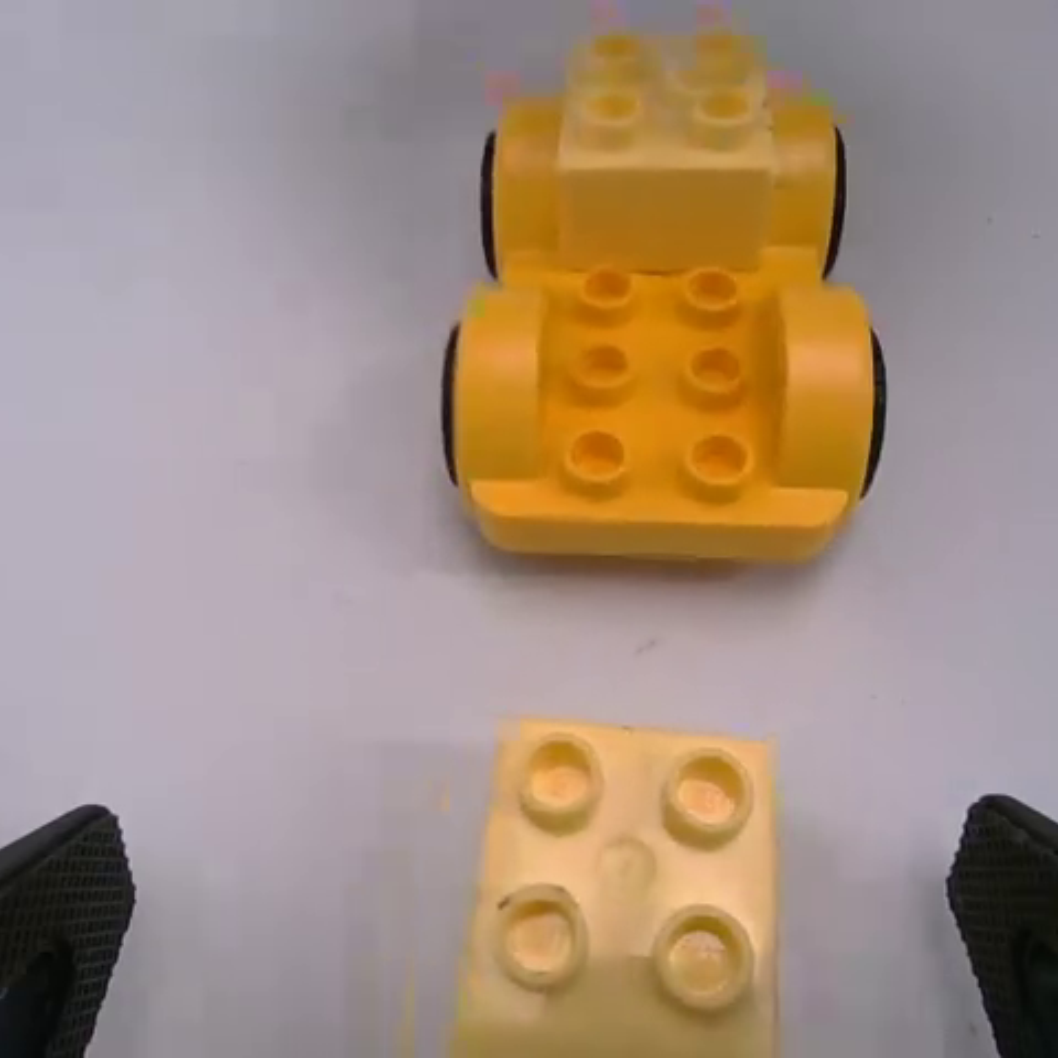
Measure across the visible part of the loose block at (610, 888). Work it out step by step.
Actual span ≈ 3.2 cm
Endpoints: (477, 888), (776, 888)
Span in pixels = 776 − 477 = 299 px
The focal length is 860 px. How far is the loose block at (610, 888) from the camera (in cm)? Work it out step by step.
Depth = focal length × actual span / span in pixels = 860 × 3.2 / 299 = 9.2 cm
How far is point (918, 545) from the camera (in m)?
0.133
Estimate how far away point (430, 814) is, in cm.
11.6
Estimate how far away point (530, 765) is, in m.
0.099
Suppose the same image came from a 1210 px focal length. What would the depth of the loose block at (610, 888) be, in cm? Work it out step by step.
Depth = focal length × actual span / span in pixels = 1210 × 3.2 / 299 = 12.9 cm
